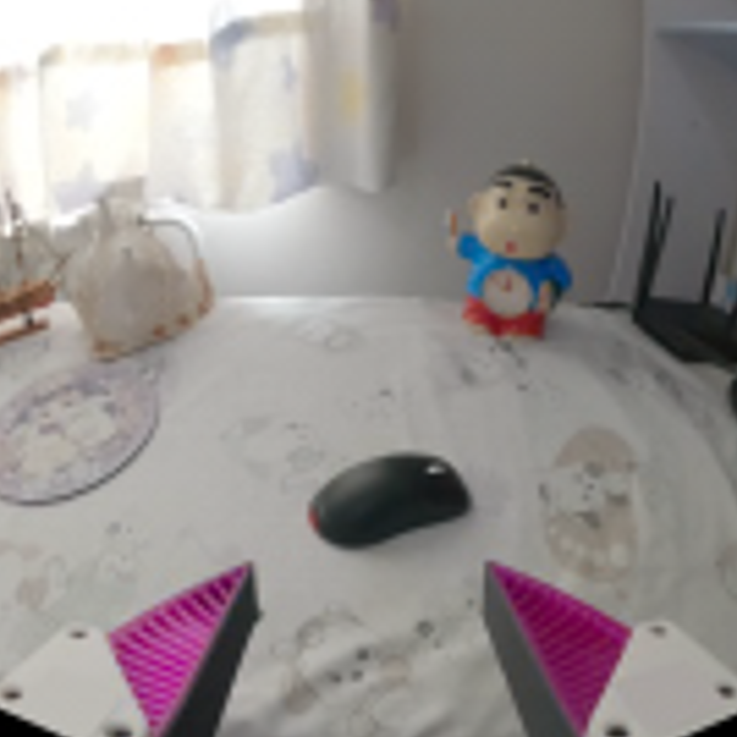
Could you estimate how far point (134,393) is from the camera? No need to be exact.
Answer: 49 centimetres.
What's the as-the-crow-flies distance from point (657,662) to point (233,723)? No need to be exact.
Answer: 25 centimetres.
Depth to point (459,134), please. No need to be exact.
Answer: 80 centimetres.
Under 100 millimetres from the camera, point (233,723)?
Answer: No.
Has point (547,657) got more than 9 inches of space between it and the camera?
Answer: No.
